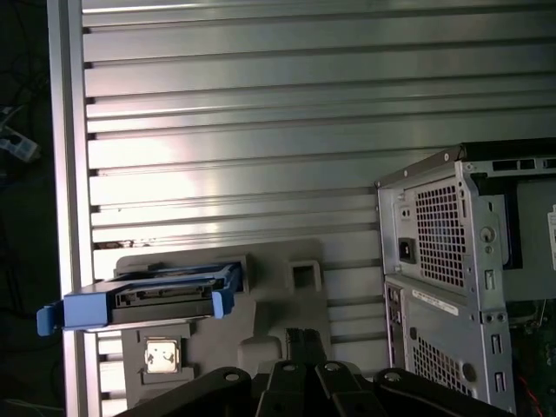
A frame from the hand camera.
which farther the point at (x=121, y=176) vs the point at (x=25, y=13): The point at (x=25, y=13)
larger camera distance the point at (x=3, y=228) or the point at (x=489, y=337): The point at (x=3, y=228)
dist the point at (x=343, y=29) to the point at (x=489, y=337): 341 millimeters
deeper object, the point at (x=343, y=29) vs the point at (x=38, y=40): The point at (x=38, y=40)
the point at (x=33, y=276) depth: 1161 millimeters
